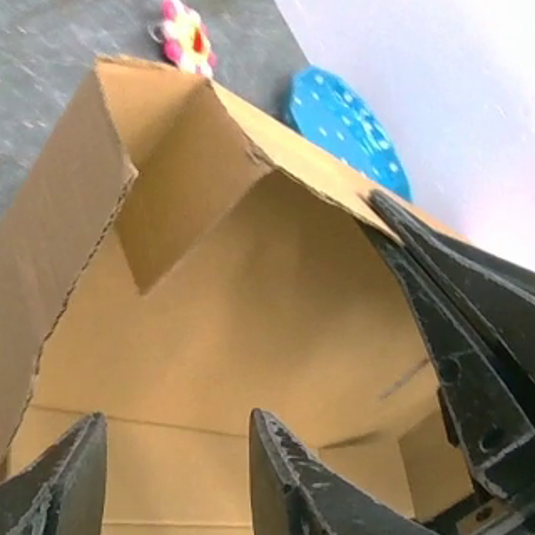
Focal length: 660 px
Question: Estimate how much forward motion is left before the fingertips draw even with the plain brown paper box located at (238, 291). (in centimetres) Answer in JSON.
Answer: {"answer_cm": 13.3}

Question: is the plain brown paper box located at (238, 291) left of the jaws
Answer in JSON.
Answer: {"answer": false}

